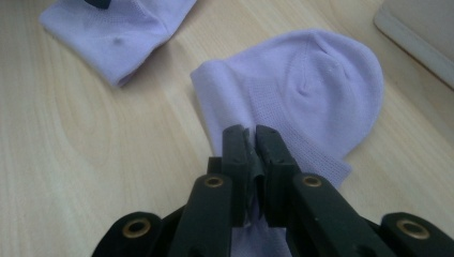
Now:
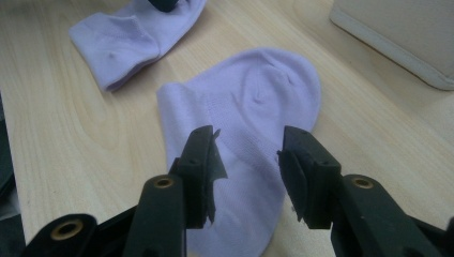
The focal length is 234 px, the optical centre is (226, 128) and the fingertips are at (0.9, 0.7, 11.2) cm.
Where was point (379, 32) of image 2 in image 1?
[439, 49]
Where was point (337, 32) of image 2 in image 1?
[383, 42]
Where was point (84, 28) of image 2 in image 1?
[62, 12]
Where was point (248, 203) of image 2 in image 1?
out of view
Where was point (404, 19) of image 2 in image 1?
out of view
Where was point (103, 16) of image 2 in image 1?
out of view
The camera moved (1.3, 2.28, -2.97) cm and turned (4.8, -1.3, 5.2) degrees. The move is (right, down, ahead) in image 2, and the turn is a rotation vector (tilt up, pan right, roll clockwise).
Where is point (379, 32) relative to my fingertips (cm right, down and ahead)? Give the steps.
Match in image 1: (439, 49)
Lens distortion: small
Corrected for the turn = (439, 49) rotated by (-4.8, 1.3, -5.2) degrees = (436, 50)
Parallax in x = 436 - 379 = 57 px
Pixels from centre = 436 - 226 = 210 px
Depth = (focal length * move right - pixels from centre * move ahead) / parallax = (234 * 1.3 - 210 * (-2.97)) / 57 = (304.2 - (-623.7)) / 57 = 927.9 / 57 = 16.3 cm
Right of the camera: about 10.8 cm
Down from the camera: about -6.8 cm
Offset = (right, down, depth) - fingertips = (10.8, -6.8, 16.3) - (0.9, 0.7, 11.2) = (9.9, -7.5, 5.1) cm
Between the fingers? no
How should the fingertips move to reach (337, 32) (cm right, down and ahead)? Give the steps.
Match in image 1: (383, 42)
Lens distortion: small
Corrected for the turn = (383, 42) rotated by (-4.8, 1.3, -5.2) degrees = (379, 49)
Parallax in x = 379 - 337 = 42 px
Pixels from centre = 379 - 226 = 153 px
Depth = (focal length * move right - pixels from centre * move ahead) / parallax = (234 * 1.3 - 153 * (-2.97)) / 42 = (304.2 - (-454.41)) / 42 = 758.61 / 42 = 18.1 cm
Right of the camera: about 8.7 cm
Down from the camera: about -7.4 cm
Offset = (right, down, depth) - fingertips = (8.7, -7.4, 18.1) - (0.9, 0.7, 11.2) = (7.8, -8.1, 6.9) cm
Between the fingers? no
